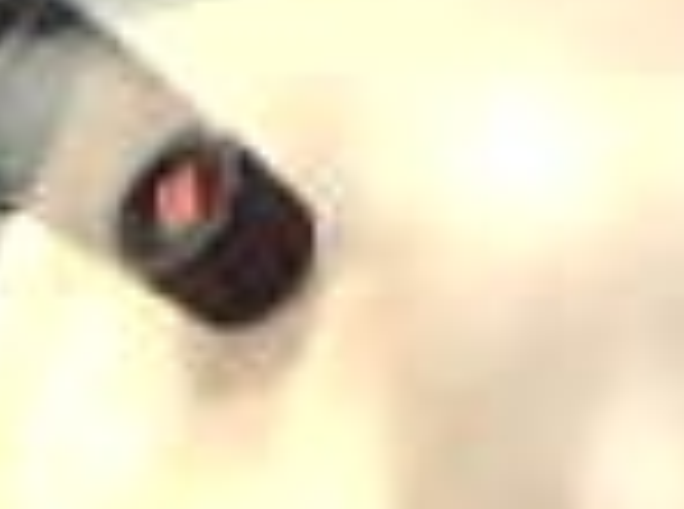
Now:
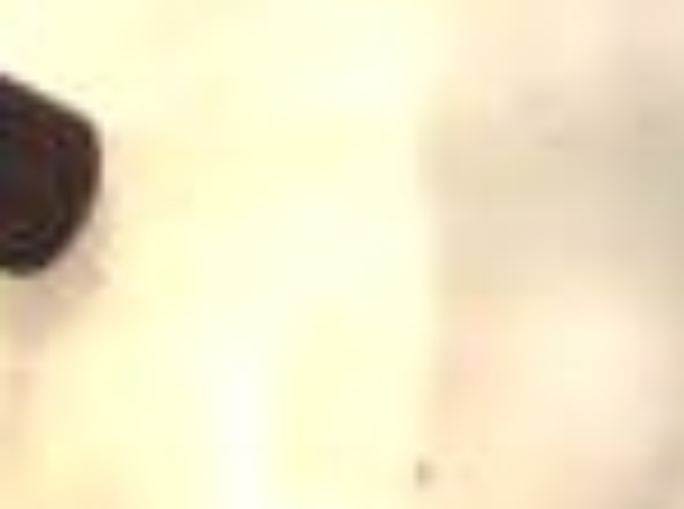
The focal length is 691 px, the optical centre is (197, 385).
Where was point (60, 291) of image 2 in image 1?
[250, 354]
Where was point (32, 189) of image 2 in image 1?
[258, 262]
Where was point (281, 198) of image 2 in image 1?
[482, 333]
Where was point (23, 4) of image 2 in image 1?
[247, 67]
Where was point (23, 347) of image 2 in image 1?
[200, 394]
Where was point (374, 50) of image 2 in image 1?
[587, 224]
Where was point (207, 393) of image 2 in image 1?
[384, 485]
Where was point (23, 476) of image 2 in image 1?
out of view
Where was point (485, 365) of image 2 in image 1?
out of view
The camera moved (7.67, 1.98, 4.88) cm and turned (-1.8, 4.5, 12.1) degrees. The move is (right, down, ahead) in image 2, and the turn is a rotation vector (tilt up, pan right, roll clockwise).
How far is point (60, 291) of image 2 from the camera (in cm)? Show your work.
In image 1: (250, 354)
Lens distortion: small
With the camera's turn undone = (250, 354) rotated by (1.8, -4.5, -12.1) degrees = (186, 328)
Shift in x = 186 - 60 = 126 px
Pixels from centre = 186 - 197 = -11 px
Depth = (focal length · move right - pixels from centre · move ahead) / shift = (691 · 7.67 - (-11) · 4.88) / 126 = (5299.97 - (-53.68)) / 126 = 5353.65 / 126 = 42.5 cm
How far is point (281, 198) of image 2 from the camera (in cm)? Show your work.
In image 1: (482, 333)
Lens distortion: too large to triangulate
Depth ≈ 32.3 cm
